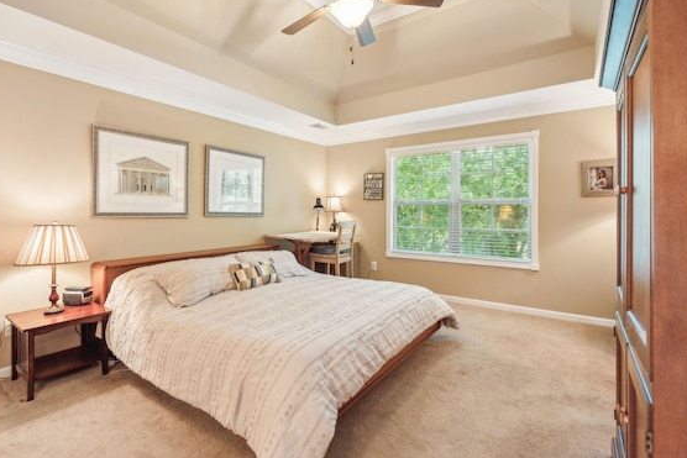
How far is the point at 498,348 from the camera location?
10.3ft

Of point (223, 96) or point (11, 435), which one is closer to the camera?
point (11, 435)

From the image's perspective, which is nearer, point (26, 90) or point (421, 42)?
point (26, 90)

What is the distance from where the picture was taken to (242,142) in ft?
13.6

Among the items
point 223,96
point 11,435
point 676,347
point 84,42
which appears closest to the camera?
point 676,347

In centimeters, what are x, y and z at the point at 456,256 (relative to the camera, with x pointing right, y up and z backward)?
(148, -35, -460)

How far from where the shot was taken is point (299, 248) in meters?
4.56

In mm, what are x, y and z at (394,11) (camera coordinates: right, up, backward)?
(518, 2241, -3468)

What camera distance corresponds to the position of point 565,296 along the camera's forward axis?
397cm

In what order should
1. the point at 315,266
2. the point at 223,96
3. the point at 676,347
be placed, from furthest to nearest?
the point at 315,266 → the point at 223,96 → the point at 676,347

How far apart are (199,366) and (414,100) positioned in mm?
3640

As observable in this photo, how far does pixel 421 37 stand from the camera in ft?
11.8

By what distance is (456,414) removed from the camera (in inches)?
84.8

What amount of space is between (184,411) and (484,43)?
13.4 feet

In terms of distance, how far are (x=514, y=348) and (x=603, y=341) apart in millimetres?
928

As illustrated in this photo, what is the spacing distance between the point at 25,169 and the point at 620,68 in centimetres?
365

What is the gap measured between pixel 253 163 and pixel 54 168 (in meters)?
2.10

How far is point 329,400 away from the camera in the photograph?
5.32ft

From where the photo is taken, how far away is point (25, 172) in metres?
2.41

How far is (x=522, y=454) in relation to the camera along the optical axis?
1827 mm

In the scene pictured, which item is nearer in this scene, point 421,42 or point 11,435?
point 11,435

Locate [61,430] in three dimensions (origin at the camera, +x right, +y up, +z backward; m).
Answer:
(-1.59, -1.13, -1.85)

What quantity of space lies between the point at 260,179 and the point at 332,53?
1.78m
